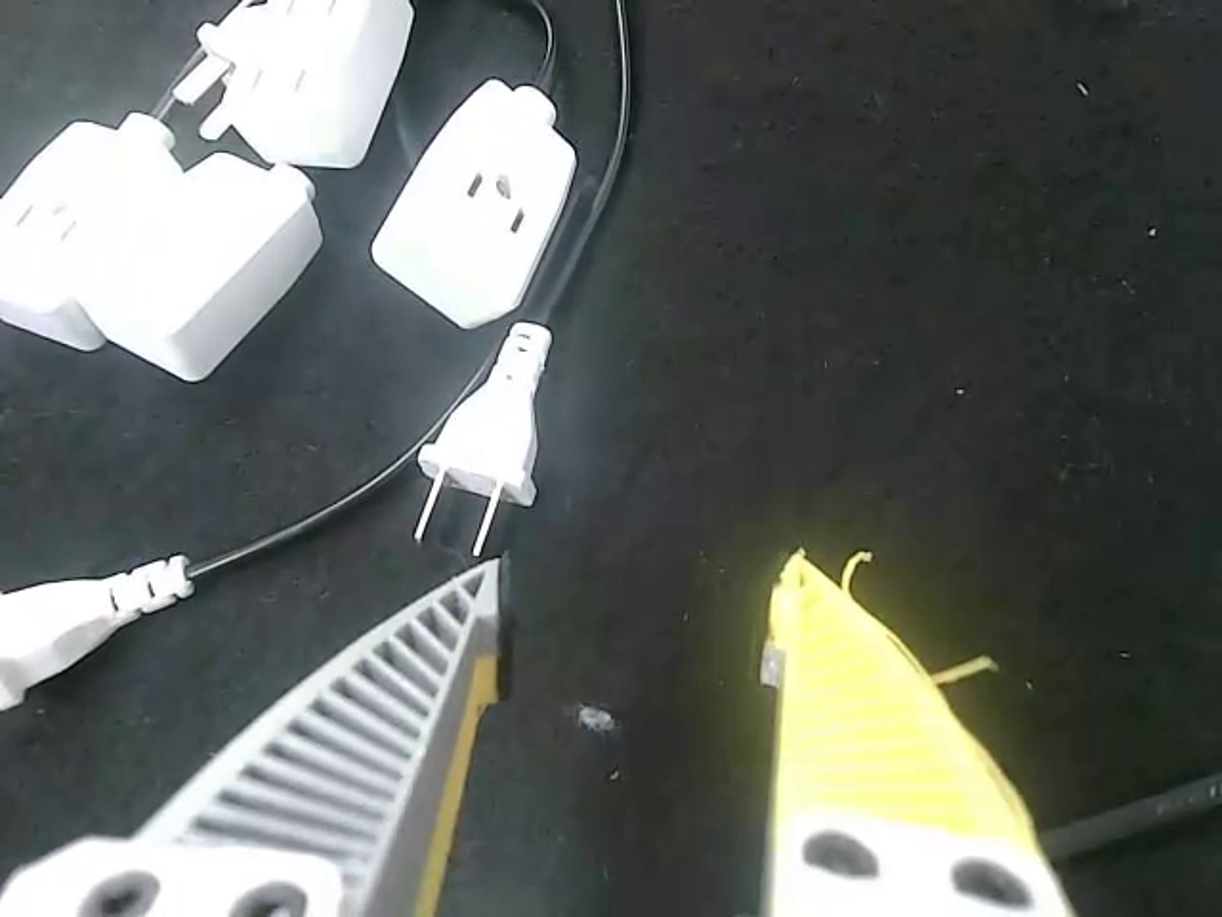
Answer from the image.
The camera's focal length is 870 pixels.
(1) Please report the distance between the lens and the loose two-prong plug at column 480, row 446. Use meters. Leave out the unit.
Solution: 0.176
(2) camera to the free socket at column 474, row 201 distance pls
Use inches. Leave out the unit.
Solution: 7.2
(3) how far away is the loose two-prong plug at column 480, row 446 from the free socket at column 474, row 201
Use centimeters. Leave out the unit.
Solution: 5.2
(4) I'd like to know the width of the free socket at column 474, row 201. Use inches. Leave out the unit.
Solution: 1.2
